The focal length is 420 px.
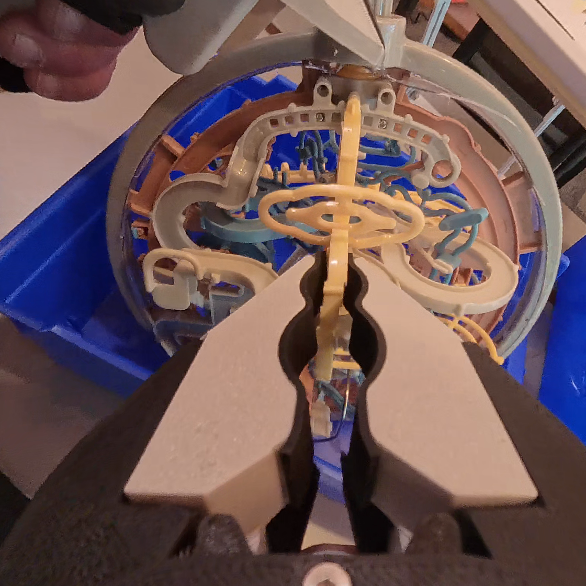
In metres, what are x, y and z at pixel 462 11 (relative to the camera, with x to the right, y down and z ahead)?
(0.624, -1.019, 1.489)

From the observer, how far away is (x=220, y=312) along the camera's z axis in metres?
0.179

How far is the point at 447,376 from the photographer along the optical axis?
0.270 feet

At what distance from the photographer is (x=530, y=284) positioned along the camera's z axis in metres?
0.181

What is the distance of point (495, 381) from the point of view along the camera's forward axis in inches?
3.15

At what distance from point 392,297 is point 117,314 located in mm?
218

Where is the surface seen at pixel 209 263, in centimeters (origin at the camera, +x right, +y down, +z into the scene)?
(-2.9, -1.0, 15.8)

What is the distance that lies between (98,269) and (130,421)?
197 millimetres

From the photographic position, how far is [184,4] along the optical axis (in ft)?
0.448

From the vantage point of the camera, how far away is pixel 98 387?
25.6 centimetres

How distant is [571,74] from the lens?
0.945ft

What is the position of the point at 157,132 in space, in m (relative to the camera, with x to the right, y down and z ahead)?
(-0.051, -0.062, 0.171)

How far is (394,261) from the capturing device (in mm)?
152

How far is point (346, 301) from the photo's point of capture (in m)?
0.129
